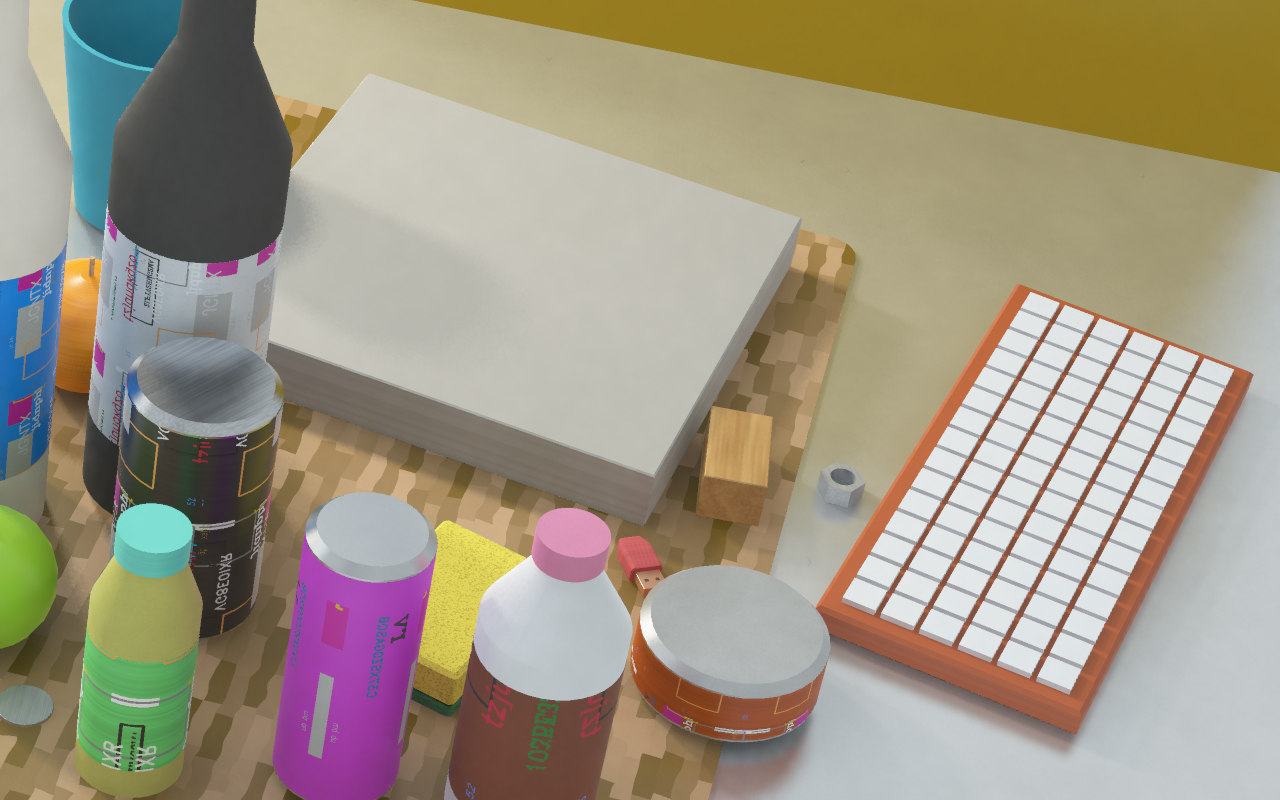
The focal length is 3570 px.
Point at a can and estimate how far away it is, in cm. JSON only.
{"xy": [353, 647], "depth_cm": 142.3}
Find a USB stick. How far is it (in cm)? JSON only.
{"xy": [640, 563], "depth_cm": 162.5}
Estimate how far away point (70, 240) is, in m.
1.763
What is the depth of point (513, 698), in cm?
142.7
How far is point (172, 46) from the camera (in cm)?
148.6
